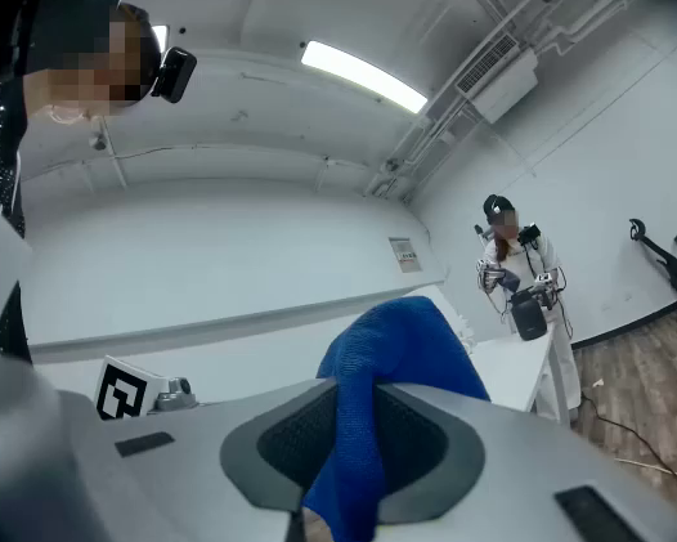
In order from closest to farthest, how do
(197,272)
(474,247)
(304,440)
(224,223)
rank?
(304,440)
(197,272)
(224,223)
(474,247)

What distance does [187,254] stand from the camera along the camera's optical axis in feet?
5.224

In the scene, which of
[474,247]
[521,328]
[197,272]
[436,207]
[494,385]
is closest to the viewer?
[494,385]

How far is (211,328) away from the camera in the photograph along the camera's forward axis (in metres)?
1.528

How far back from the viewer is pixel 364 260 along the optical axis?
7.600ft

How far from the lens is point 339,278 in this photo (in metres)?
2.066

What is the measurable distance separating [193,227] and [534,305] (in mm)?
2619

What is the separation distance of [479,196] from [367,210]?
160.4 cm

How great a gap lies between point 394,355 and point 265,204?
2396 mm

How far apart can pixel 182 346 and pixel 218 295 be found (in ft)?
1.812

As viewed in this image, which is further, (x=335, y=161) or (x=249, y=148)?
(x=335, y=161)

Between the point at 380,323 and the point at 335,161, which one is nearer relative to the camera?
the point at 380,323

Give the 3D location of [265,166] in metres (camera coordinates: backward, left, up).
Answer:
(-2.197, 0.891, 1.273)

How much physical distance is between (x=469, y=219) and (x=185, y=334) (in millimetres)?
3565

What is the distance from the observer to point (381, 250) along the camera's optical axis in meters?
2.514

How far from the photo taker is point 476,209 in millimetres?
2287

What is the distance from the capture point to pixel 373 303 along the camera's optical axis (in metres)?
2.262

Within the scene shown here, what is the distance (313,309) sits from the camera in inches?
77.13

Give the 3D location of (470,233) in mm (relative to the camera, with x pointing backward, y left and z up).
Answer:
(-2409, -1855, 561)

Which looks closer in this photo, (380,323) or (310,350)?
(380,323)

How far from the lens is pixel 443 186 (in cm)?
270.6

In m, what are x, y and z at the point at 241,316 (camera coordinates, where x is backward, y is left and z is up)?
(-1.557, 0.834, -0.373)

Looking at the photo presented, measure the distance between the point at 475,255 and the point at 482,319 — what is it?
91.9 cm
